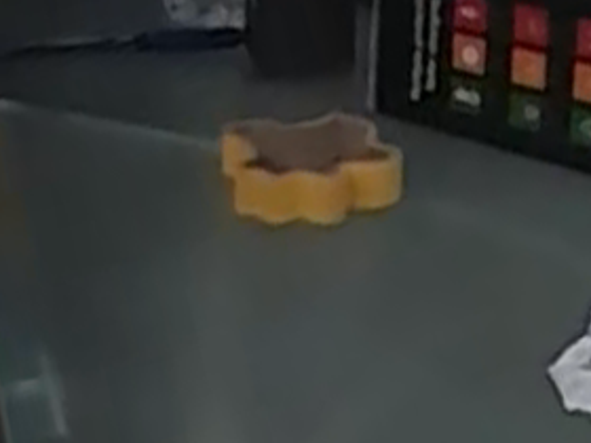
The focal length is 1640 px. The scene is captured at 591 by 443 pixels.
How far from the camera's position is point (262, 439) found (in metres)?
0.789

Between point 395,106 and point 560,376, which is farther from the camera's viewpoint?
point 395,106

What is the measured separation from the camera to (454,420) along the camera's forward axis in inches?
31.31

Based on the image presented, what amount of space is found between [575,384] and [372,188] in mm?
163

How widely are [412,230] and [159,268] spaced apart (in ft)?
0.376

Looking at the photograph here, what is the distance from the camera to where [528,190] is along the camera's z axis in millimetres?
730

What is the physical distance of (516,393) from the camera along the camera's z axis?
31.12 inches

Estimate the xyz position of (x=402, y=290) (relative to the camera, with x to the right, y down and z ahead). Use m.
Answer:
(0.048, 0.031, 0.751)

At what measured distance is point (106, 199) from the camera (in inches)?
29.72

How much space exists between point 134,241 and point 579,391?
243 millimetres

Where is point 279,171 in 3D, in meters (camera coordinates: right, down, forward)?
(-0.007, -0.021, 0.689)

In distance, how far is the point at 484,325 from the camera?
30.19 inches

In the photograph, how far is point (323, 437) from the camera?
2.601ft

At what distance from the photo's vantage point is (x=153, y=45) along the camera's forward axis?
0.873 metres

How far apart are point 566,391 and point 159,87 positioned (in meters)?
0.398

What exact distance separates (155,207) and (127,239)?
0.86 inches

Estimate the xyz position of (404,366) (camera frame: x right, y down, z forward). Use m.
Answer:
(0.051, 0.067, 0.777)

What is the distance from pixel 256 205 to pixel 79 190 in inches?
4.47

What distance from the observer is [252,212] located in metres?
0.688
